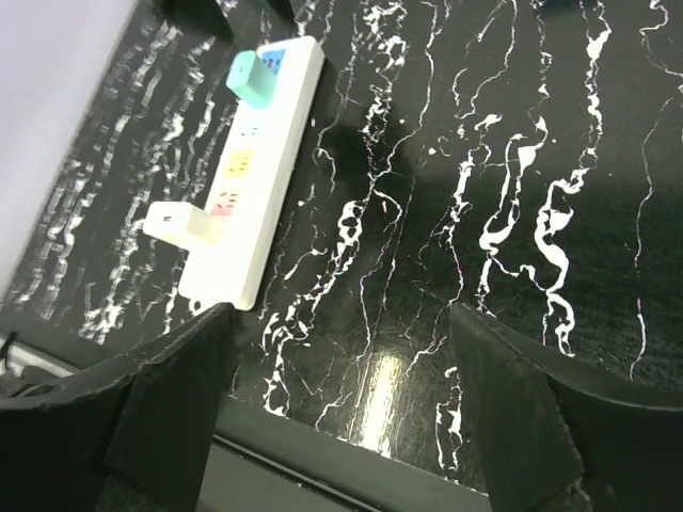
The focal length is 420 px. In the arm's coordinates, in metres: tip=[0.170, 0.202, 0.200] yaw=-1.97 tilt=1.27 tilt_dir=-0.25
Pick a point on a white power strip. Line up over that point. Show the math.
White power strip: at (226, 237)
Spot straight below the gripper: (456, 369)
Offset right in the picture ≈ -0.200 m
Offset up in the picture ≈ 0.133 m
Picture right, in the arm's axes = (cos(yaw), sin(yaw)) = (cos(-1.97), sin(-1.97)) = (-0.389, -0.921)
Picture up, in the arm's axes = (-sin(yaw), cos(yaw)) = (0.921, -0.389)
Move = offset right × picture right + offset up × picture up = -0.200 × (-0.389, -0.921) + 0.133 × (0.921, -0.389) = (0.200, 0.132) m
Goal = tip + move = (0.170, 0.202) + (0.200, 0.132) = (0.370, 0.334) m
Distance to move = √(0.200² + 0.132²) = 0.240 m
Lined up before the move (within 0.02 m)? 0.240 ≥ 0.02, so no
